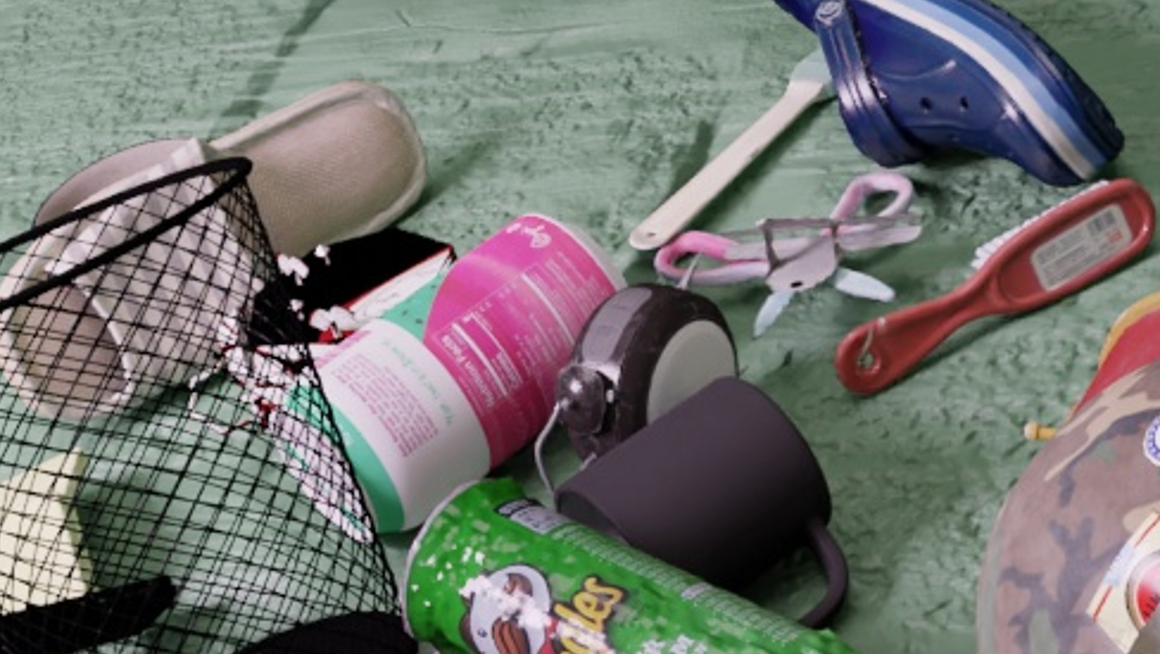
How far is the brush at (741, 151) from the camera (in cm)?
117.7
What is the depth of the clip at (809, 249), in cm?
103.1
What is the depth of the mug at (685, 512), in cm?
89.7
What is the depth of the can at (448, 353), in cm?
101.5
